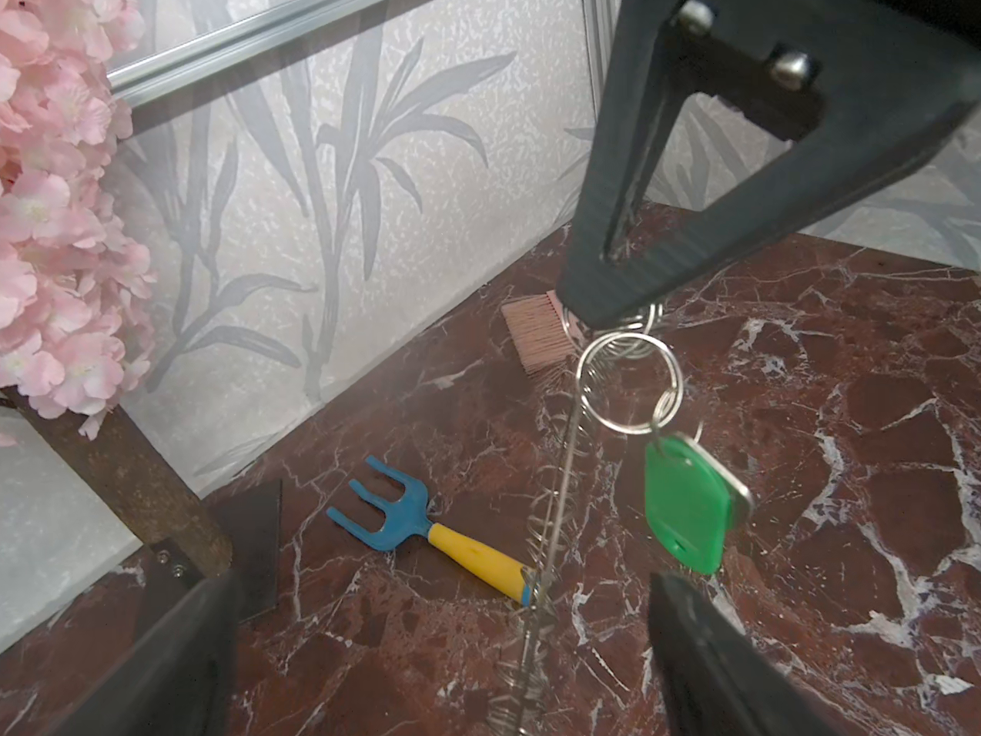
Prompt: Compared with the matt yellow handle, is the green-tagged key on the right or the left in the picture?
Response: Right

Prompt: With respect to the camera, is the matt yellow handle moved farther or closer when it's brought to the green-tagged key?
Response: Closer

